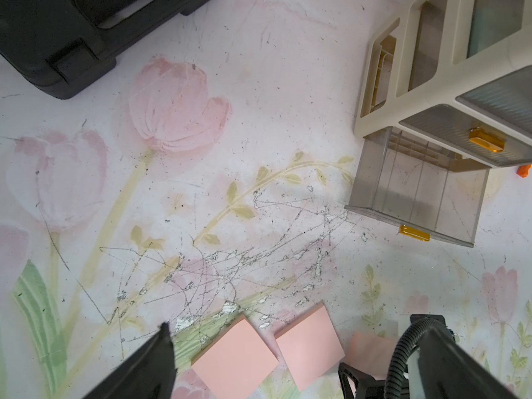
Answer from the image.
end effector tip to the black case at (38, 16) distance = 31.4 cm.
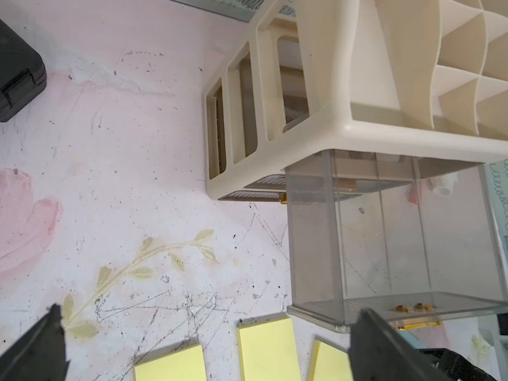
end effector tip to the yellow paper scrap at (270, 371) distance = 36.2 cm.
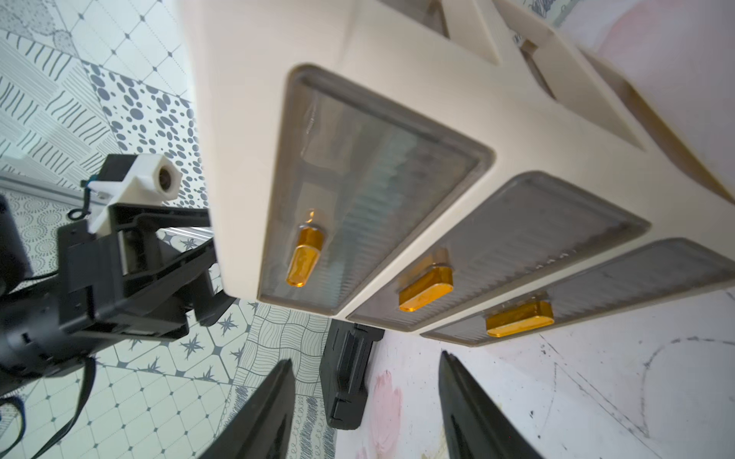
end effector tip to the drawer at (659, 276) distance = 14.9 cm.
